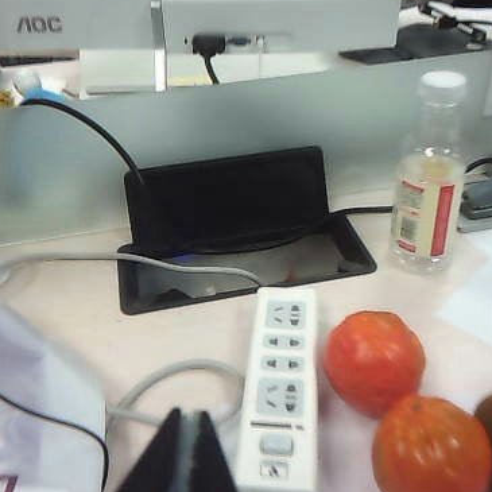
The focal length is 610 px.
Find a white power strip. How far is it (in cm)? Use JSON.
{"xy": [278, 453], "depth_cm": 41.7}
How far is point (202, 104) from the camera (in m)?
0.655
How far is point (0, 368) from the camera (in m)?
0.472
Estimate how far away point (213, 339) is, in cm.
55.8
